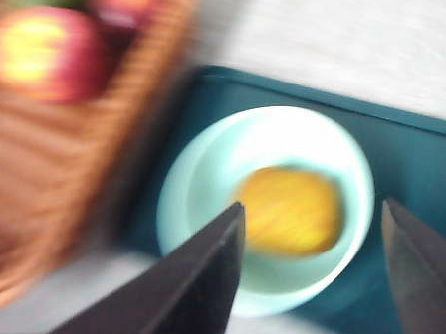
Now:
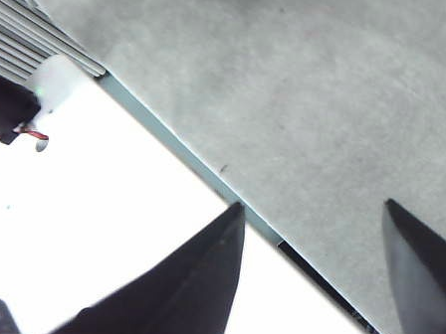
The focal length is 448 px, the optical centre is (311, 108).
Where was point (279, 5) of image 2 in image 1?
out of view
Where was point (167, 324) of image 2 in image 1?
on the gripper
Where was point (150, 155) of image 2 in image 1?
out of view
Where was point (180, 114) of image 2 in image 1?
out of view
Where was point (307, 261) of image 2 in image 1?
out of view
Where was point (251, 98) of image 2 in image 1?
out of view
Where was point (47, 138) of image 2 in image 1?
out of view
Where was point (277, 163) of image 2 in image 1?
out of view
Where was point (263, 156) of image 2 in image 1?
out of view
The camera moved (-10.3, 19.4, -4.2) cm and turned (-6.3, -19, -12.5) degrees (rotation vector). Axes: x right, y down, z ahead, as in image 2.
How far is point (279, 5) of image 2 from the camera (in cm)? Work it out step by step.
Same point in image 1: out of view, so can't triangulate
Depth ≈ 42.8 cm
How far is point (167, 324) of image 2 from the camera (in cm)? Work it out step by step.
Same point in image 1: it moves with the camera, so can't triangulate
Depth ≈ 7.3 cm
